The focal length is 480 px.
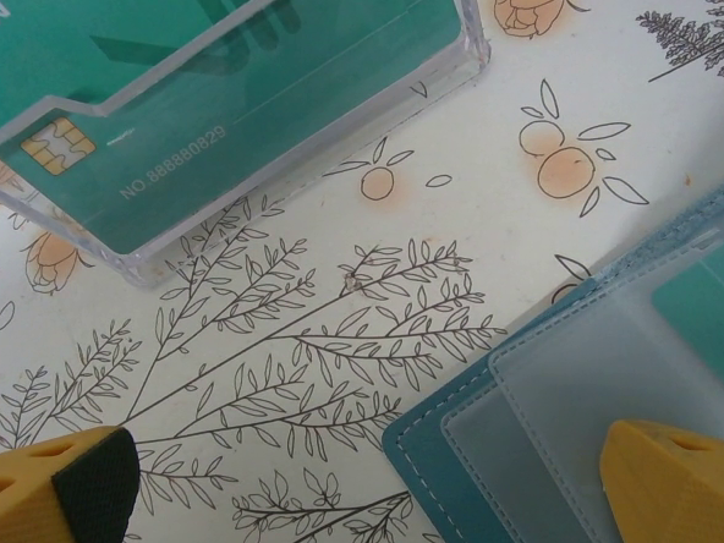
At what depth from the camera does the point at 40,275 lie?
0.131 m

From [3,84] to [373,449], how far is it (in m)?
0.103

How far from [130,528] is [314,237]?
0.084 metres

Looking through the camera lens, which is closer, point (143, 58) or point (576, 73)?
point (143, 58)

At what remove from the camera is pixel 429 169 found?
11.5cm

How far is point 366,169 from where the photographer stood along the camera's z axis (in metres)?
0.118

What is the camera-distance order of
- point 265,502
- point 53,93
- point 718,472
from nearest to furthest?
point 718,472 → point 53,93 → point 265,502

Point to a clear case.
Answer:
[455, 31]

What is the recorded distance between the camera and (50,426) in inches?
4.88

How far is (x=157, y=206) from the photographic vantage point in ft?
0.362

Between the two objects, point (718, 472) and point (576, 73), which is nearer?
point (718, 472)

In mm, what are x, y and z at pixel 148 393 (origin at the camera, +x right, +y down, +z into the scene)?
(-54, 31, 120)

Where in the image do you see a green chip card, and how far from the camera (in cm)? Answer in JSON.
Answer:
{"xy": [218, 86], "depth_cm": 9.6}

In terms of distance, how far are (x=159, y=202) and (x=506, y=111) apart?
3.31 inches

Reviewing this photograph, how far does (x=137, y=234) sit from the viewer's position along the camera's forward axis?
113 mm

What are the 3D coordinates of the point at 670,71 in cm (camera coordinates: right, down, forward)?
(7.0, -4.5, 10.8)

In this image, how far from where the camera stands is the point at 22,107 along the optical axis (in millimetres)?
90

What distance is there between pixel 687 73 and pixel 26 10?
13.4 cm

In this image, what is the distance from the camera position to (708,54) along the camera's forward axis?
107 mm
